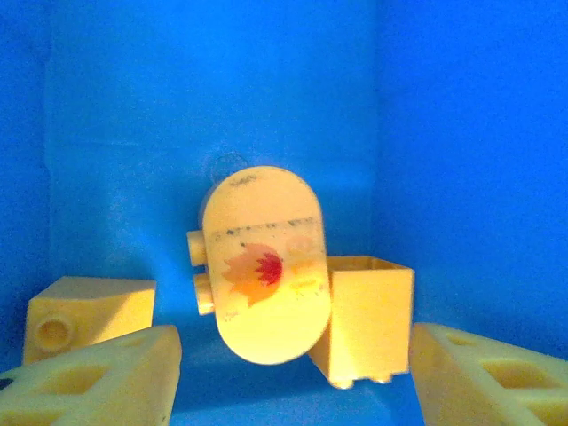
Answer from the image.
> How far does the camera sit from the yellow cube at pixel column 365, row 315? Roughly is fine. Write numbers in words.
one hundred twenty millimetres
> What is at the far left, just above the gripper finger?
A yellow toy brick
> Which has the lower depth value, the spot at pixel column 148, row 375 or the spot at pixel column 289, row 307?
the spot at pixel column 148, row 375
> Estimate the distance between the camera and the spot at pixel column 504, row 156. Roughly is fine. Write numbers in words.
one hundred three millimetres
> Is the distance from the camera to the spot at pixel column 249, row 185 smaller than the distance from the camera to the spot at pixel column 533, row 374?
no
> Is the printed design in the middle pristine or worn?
It is worn and faded.
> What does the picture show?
Yellow toy bricks, one with a rounded shape and a faded red and orange design, lie in a blue bin between two yellow gripper fingers.
